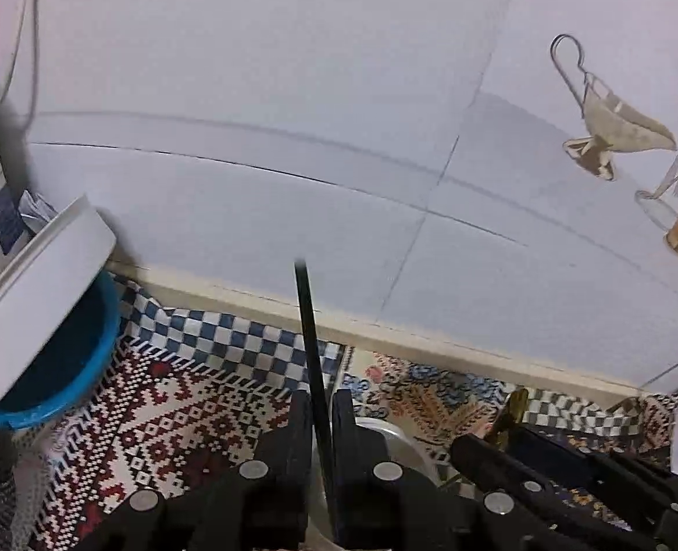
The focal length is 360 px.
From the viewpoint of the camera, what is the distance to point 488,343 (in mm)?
330

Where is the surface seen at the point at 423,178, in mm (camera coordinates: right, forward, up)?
(57, 231, 66)

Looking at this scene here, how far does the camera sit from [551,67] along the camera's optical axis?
16.3 centimetres

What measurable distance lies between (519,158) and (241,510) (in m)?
0.24

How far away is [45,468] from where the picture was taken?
0.604ft

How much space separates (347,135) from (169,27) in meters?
0.14

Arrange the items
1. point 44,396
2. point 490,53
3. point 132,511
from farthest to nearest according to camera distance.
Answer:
point 44,396 > point 490,53 > point 132,511

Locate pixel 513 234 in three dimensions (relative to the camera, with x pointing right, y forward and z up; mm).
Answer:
(132, 248, 34)

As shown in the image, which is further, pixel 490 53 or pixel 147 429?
pixel 147 429

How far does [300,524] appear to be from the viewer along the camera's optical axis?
6.0cm

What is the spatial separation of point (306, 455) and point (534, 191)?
23.0cm

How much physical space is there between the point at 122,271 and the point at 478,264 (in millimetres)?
327

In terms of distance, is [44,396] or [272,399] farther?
[272,399]

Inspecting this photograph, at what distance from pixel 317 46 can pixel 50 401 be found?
299 millimetres

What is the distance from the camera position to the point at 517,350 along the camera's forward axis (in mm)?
333

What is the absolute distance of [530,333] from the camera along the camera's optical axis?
31.5 cm

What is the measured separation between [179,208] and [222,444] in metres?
0.20

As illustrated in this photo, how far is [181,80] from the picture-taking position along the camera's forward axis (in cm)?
19.7

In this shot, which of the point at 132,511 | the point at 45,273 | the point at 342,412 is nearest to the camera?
the point at 132,511

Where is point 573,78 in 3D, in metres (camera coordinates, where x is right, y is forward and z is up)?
(0.147, 0.163, 0.128)

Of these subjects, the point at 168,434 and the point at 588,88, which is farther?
the point at 168,434

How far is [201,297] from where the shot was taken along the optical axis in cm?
31.3

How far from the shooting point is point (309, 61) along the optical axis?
0.19 m
